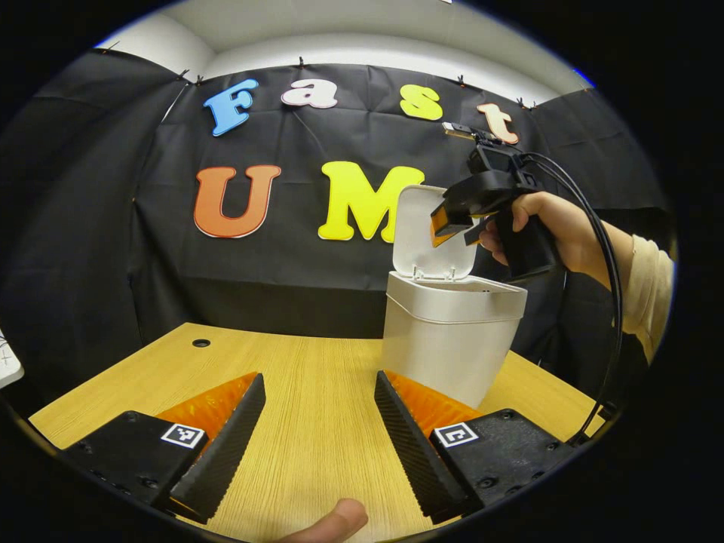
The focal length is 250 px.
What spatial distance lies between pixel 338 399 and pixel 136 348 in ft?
2.737

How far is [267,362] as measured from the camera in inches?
19.87

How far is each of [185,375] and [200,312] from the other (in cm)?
38.1

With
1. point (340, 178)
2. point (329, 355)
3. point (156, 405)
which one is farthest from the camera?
point (340, 178)

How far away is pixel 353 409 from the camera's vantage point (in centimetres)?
37.2

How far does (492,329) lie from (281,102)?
1049 mm

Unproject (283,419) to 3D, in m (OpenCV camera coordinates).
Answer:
(-0.118, 0.280, 0.314)

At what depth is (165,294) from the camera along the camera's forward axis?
646mm

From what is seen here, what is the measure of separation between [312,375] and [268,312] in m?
0.323

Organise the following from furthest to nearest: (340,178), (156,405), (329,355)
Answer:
(340,178)
(329,355)
(156,405)

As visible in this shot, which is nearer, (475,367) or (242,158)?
(475,367)

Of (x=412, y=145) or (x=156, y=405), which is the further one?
(x=412, y=145)

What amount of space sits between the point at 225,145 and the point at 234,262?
51.1 cm

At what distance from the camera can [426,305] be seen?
28.3cm

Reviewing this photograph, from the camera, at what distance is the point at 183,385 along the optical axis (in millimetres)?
324

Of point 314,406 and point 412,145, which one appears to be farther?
point 412,145

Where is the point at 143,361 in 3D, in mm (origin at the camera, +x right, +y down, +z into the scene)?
(-491, 239, 344)

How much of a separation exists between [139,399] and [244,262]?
1.825ft

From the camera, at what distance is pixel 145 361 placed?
348 millimetres

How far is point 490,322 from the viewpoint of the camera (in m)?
0.283

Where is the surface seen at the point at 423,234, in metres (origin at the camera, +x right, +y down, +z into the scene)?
(0.120, -0.081, 0.452)

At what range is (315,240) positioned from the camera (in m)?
0.733

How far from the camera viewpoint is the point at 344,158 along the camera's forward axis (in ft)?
2.447
